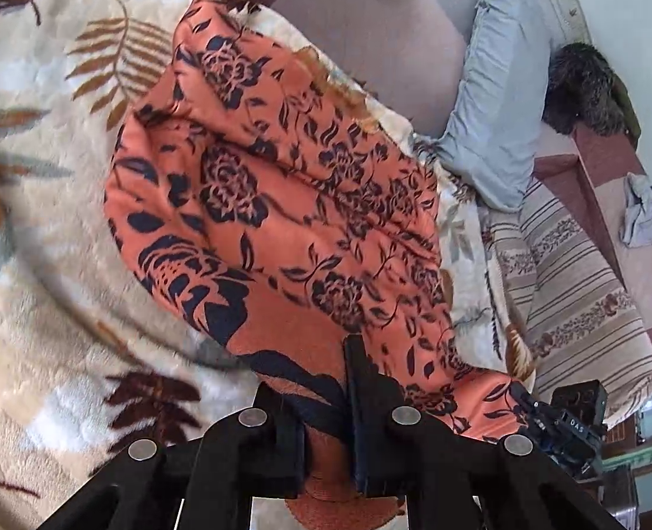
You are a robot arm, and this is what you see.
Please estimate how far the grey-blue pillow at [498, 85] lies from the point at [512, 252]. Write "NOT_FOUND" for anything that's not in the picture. ~17.0 in
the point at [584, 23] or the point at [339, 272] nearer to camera The point at [339, 272]
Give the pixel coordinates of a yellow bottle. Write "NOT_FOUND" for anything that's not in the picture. NOT_FOUND
